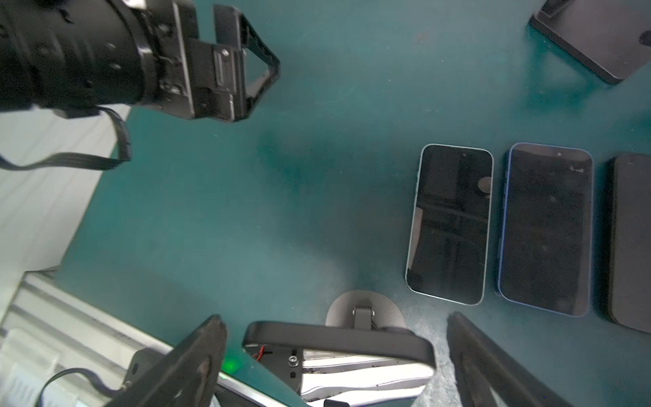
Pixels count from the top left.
Measuring the gap starting at the gripper and ending at the phone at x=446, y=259, which direction would the ruler point, from the camera's view, right or left?
right

Would rotating the camera to the left push the phone further from the centre of view?
yes

Moving sideways at a steady speed, the black stand at x=597, y=30 would exit the picture slowest by heading which way, left or right?
left

